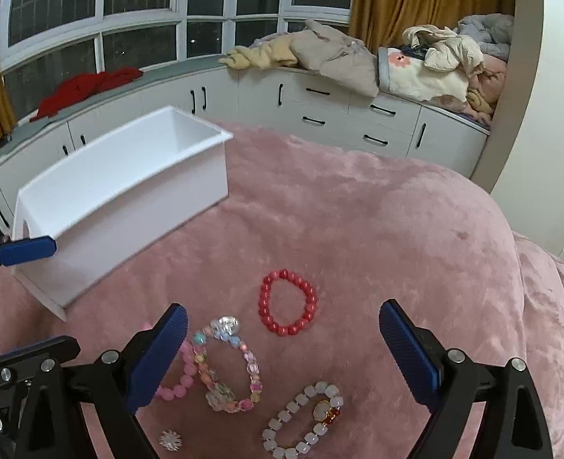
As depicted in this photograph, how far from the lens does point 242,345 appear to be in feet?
0.689

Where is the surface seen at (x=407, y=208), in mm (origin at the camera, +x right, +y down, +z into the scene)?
(156, -27, 285)

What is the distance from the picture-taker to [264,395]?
6.98 inches

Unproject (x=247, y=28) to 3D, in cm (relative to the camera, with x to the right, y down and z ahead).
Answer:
(-30.2, -174.7, 164.8)

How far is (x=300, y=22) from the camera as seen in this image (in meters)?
1.438

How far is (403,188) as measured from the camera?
0.317m

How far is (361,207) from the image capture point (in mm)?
308

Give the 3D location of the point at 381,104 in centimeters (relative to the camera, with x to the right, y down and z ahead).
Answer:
(48.7, -61.6, 105.9)

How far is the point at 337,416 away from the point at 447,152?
4.192 feet

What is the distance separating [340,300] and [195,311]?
144mm

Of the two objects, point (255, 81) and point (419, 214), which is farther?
point (255, 81)

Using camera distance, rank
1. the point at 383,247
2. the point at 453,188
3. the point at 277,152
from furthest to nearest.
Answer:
1. the point at 277,152
2. the point at 453,188
3. the point at 383,247

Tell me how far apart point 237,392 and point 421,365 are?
17.0 centimetres

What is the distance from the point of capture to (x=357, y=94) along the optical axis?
108.9 centimetres

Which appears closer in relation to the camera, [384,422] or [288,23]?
[384,422]

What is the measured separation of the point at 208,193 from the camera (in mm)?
314

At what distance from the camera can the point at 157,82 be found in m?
0.889

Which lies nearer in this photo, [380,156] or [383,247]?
[383,247]

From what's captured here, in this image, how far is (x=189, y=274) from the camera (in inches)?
10.17

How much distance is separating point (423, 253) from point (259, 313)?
17.9 centimetres

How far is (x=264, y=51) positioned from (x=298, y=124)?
0.484 m

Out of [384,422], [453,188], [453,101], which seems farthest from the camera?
[453,101]

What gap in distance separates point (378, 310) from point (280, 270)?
11.4cm
